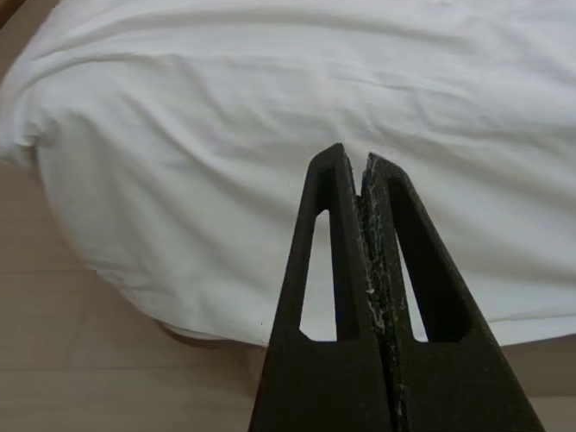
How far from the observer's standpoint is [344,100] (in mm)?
431

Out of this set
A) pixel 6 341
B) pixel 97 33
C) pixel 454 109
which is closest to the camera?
pixel 454 109

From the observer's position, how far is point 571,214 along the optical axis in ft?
1.541

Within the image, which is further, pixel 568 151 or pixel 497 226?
pixel 497 226

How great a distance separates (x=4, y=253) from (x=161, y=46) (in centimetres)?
76.9

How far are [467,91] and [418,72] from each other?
0.134 feet

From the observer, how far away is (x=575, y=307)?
528 millimetres

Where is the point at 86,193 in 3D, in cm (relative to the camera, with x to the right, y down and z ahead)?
(-17.5, -2.0, 49.9)

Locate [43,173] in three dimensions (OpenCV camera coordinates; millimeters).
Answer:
(-212, -37, 499)

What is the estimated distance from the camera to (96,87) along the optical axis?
0.451 m

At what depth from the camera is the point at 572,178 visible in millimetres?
445

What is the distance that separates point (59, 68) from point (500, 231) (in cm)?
39.3

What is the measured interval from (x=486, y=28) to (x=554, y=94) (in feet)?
0.253

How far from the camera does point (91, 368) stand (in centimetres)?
88.9

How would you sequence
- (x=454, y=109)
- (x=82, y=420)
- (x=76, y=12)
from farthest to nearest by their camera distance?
(x=82, y=420)
(x=76, y=12)
(x=454, y=109)

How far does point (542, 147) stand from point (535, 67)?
6.2cm

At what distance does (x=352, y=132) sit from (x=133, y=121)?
0.572ft

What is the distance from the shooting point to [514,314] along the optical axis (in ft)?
1.752

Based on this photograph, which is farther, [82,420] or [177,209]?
[82,420]

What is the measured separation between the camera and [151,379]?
34.24 inches

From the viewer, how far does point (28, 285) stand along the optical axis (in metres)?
1.010

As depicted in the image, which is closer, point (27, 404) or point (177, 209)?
point (177, 209)

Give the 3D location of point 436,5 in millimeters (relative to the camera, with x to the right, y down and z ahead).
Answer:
(127, -180, 467)
